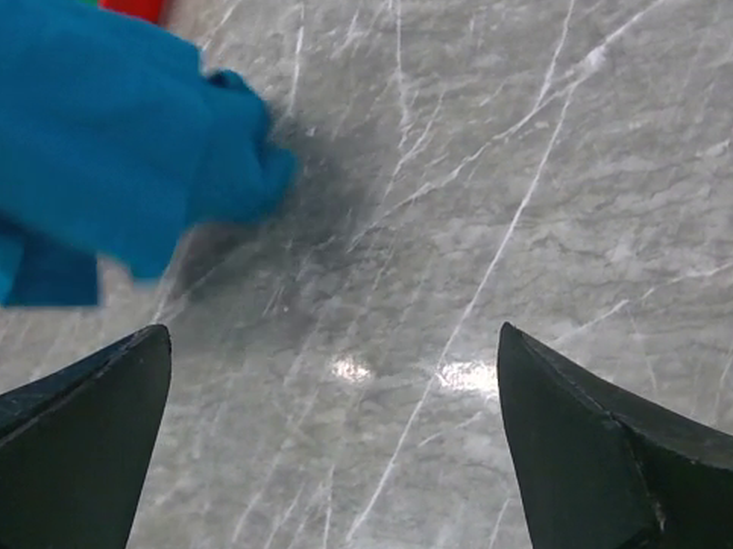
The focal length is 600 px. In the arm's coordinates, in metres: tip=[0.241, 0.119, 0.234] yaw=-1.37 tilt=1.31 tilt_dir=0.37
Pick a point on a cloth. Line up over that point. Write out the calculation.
Cloth: at (52, 125)
Where the gripper would land: (578, 432)
Offset right in the picture ≈ -0.211 m
Offset up in the picture ≈ 0.161 m
Picture right, in the arm's axes = (cos(yaw), sin(yaw)) = (cos(-1.37), sin(-1.37)) = (0.199, -0.980)
Picture up, in the arm's axes = (-sin(yaw), cos(yaw)) = (0.980, 0.199)
Move = offset right × picture right + offset up × picture up = -0.211 × (0.199, -0.980) + 0.161 × (0.980, 0.199) = (0.116, 0.239) m
Target = tip + move = (0.241, 0.119) + (0.116, 0.239) = (0.357, 0.358) m
Distance to move = √(0.116² + 0.239²) = 0.266 m
Lined up to begin with (within 0.02 m)? 0.266 ≥ 0.02, so no
